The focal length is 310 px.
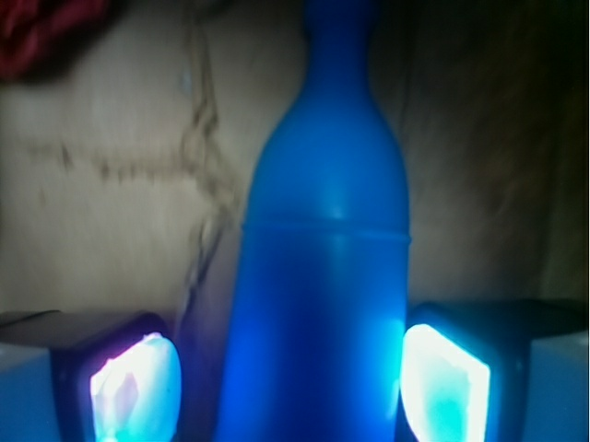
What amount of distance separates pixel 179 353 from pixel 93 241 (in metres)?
0.035

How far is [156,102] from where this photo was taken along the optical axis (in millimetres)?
75

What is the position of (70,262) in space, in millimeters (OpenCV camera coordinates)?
(-51, 9, 71)

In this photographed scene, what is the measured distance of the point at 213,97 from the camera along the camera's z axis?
0.250 feet

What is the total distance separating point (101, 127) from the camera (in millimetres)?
73

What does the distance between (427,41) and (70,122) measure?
97 millimetres

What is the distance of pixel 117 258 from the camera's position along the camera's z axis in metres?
0.073

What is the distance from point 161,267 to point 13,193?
0.041 m

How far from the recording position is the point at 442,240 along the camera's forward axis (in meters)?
0.082

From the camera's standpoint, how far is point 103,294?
72 millimetres

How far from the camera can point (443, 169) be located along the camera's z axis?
8.2 centimetres

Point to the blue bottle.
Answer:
(318, 286)

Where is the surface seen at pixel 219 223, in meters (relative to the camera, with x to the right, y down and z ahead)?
(-0.015, -0.001, 0.076)

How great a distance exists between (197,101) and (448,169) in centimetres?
7.0

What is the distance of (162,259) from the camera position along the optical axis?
0.074 meters
